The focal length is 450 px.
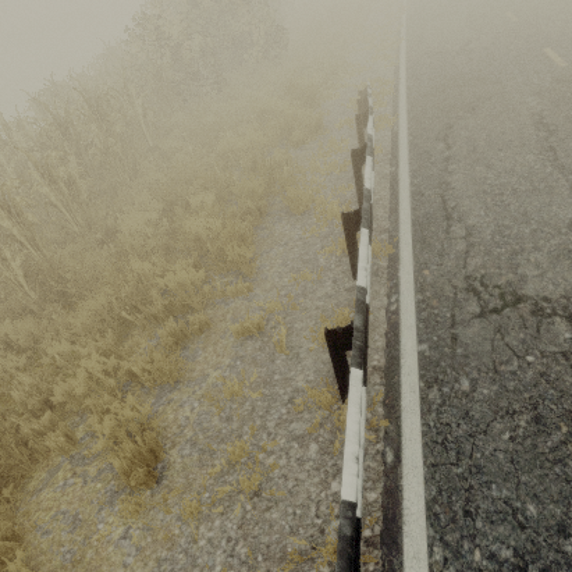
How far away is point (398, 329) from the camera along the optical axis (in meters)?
4.69

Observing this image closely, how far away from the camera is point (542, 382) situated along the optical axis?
357 centimetres

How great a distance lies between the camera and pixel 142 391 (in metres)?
5.16

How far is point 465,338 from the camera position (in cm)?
424

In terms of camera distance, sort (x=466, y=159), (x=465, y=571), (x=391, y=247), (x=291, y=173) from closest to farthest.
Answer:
(x=465, y=571) < (x=391, y=247) < (x=466, y=159) < (x=291, y=173)

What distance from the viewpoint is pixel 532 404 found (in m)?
3.43

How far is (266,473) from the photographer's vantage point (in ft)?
12.6

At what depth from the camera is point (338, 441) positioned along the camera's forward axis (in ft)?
12.8

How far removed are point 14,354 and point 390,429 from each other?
518 cm

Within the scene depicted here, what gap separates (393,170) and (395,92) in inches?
189

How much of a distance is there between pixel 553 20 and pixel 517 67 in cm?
490

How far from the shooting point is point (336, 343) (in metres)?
3.77

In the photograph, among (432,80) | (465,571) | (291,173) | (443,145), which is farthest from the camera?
(432,80)

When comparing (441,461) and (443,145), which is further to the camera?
(443,145)

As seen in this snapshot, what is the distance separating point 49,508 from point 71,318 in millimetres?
2543

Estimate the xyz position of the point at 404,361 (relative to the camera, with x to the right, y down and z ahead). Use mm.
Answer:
(1191, 757, 4274)

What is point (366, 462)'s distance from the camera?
361cm

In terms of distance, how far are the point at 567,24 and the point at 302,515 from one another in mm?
15562

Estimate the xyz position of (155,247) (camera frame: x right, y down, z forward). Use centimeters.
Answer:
(-212, -60, 786)

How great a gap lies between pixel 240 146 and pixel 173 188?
1640mm

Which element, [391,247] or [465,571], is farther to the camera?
[391,247]

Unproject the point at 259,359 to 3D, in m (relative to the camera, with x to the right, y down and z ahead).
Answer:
(-0.28, 0.86, 5.07)

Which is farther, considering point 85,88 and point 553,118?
point 85,88
